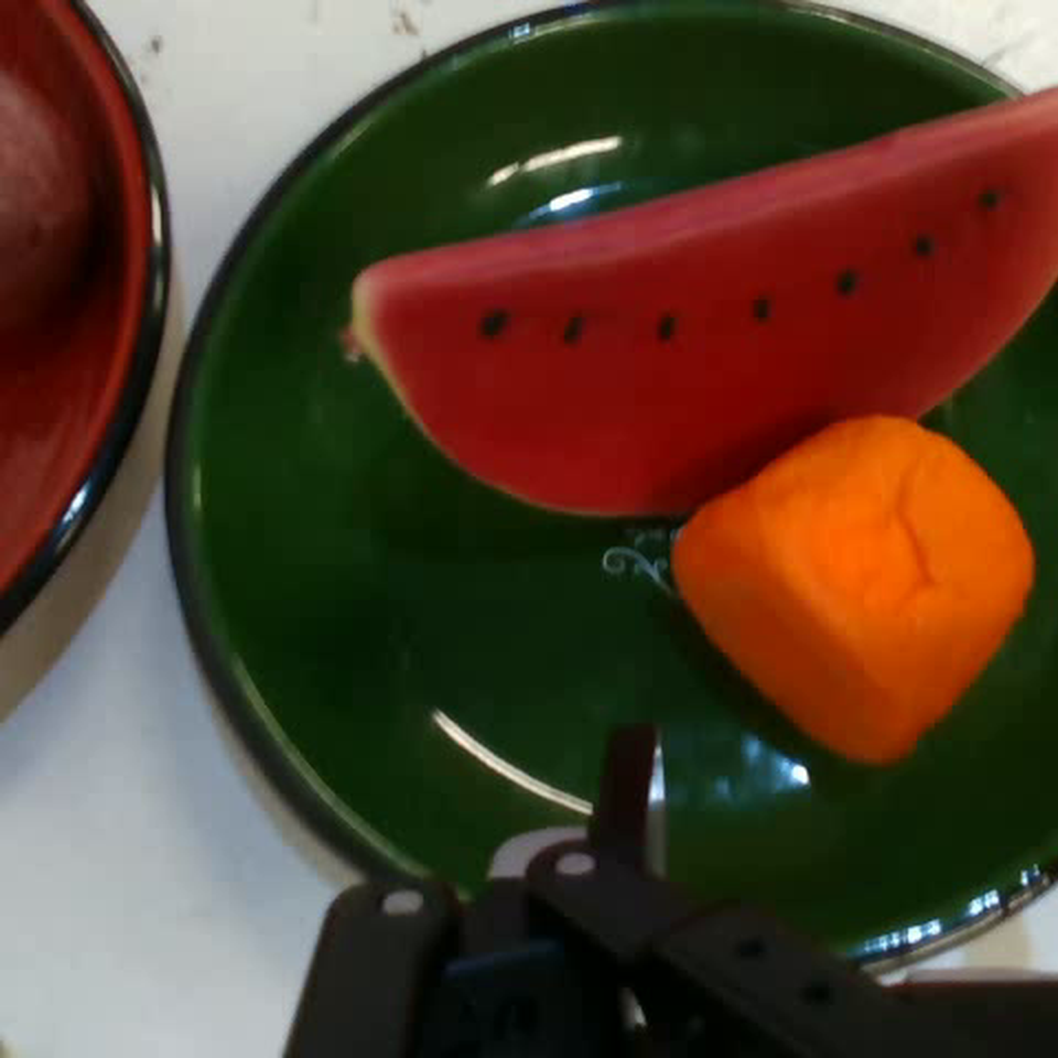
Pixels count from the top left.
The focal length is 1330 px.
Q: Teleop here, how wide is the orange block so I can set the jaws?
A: 6.6 cm.
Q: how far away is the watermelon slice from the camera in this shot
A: 25.6 cm.
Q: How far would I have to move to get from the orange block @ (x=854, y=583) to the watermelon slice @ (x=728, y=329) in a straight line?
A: 5.5 cm.
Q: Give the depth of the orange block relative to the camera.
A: 24.1 cm.
